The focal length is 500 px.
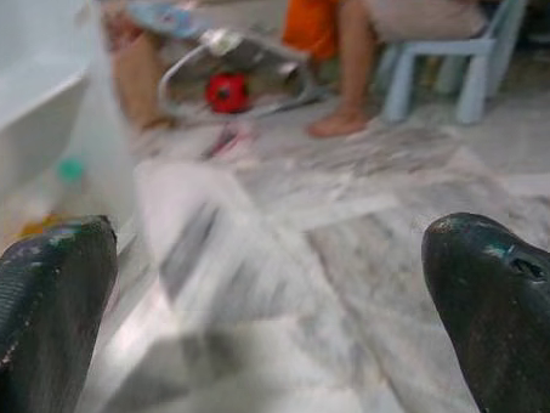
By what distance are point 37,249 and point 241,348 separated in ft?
3.20

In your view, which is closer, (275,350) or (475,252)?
(475,252)

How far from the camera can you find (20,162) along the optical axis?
0.55m

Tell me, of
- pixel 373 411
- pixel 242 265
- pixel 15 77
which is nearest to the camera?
pixel 15 77

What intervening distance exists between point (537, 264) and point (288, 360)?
96.4 cm

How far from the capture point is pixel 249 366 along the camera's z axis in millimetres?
974

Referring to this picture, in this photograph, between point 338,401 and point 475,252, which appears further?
point 338,401

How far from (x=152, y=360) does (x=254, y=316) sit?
235 millimetres

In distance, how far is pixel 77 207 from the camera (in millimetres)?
644

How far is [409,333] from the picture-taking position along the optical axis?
1047mm

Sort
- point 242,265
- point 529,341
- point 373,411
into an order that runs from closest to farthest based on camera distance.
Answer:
point 529,341 → point 373,411 → point 242,265

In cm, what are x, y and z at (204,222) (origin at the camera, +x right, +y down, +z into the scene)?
(-19.2, 4.4, 131.1)

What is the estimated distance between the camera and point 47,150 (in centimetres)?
58.3

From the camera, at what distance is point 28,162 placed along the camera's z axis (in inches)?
22.05

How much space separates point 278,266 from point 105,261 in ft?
3.62

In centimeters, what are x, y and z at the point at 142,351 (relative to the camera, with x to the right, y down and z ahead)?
(-27.4, 29.9, 99.0)

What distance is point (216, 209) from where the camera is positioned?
135.3 centimetres

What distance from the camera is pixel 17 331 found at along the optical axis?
0.06 meters

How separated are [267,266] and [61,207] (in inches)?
25.24

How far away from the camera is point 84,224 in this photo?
88 mm

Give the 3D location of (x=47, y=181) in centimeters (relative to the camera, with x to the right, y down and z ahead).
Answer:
(-28.6, -3.1, 59.7)

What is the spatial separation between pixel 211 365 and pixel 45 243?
37.58 inches
